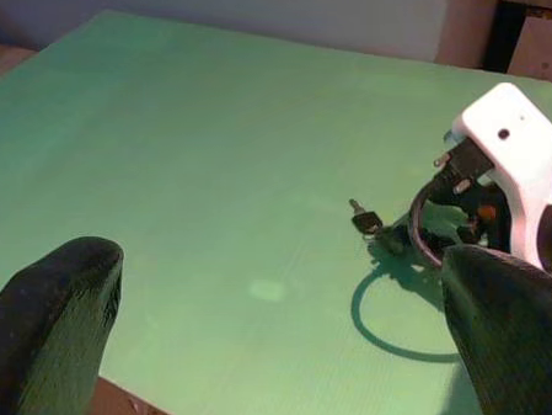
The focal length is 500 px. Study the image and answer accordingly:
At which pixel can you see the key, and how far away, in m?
(364, 217), 0.398 m

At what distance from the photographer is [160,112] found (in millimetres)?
512

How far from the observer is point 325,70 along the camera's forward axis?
55.9 cm

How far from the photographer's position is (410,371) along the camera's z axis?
31.4cm

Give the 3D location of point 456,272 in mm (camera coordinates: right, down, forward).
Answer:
(34, 13, 97)

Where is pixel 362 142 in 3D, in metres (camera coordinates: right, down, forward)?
(0.079, -0.059, 0.472)

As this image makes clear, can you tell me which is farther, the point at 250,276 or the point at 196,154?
the point at 196,154

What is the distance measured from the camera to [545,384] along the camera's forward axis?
0.233ft

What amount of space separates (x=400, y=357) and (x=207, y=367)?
0.123m

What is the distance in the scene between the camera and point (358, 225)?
0.394 m

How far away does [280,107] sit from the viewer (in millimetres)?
514

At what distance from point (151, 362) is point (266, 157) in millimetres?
216

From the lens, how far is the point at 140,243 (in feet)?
1.283

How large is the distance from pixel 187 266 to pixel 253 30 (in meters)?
0.366

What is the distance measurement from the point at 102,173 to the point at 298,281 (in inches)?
8.37

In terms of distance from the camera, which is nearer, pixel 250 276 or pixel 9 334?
pixel 9 334

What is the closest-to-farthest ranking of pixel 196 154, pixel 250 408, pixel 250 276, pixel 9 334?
pixel 9 334 → pixel 250 408 → pixel 250 276 → pixel 196 154

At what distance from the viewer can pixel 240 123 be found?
49.6 cm
